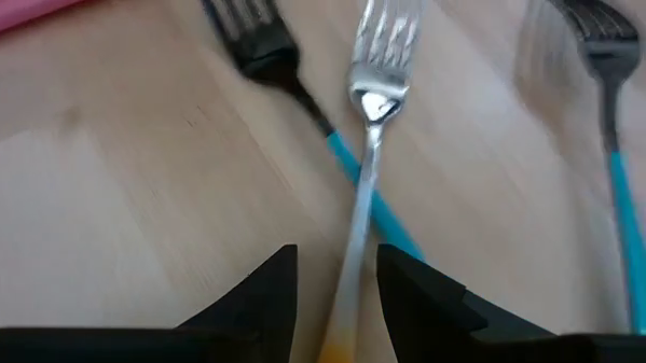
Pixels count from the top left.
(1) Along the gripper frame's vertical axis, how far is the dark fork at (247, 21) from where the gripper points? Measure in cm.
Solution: up: 7.3 centimetres
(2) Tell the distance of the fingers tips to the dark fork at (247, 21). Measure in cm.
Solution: roughly 9.2 centimetres
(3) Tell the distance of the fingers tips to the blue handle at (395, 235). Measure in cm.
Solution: roughly 2.1 centimetres
